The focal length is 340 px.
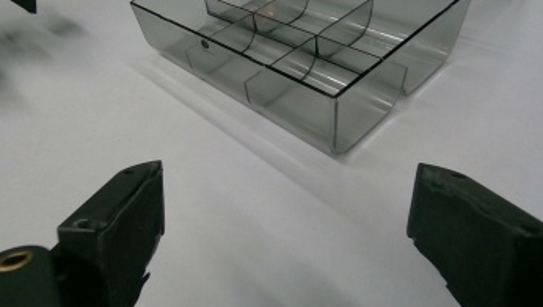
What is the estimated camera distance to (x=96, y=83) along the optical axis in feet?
0.843

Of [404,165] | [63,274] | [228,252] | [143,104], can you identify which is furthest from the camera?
[143,104]

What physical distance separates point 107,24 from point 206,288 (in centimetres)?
29.5

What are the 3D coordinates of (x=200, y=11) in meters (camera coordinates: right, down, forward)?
(-0.060, -0.118, 0.281)

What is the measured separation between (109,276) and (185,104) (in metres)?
0.175

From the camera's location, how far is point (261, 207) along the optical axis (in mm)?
165

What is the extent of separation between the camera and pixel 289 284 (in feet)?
0.456

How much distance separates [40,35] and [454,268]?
402 millimetres

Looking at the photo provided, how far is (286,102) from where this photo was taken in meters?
0.173

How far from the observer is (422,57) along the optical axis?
189 millimetres

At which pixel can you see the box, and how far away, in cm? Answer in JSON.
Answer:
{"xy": [313, 38], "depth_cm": 21.4}

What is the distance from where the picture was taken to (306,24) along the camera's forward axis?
0.897 feet

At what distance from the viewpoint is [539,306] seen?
2.70 inches

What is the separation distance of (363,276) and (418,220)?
52 mm

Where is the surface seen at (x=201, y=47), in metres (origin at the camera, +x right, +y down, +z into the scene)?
(-0.042, -0.063, 0.202)

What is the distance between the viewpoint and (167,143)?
20.3 centimetres

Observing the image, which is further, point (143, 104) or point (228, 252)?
point (143, 104)

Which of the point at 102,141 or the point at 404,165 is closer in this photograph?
the point at 404,165
